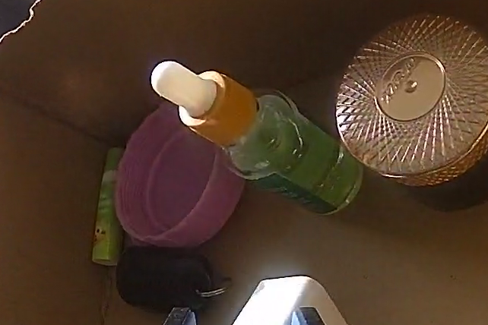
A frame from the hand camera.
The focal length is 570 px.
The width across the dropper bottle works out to 2.6 cm.
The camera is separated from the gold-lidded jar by 15.3 cm.
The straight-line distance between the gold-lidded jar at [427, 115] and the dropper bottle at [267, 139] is 4.8 cm.
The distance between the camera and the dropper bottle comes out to 17.0 cm.
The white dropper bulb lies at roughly 15.1 cm from the camera.
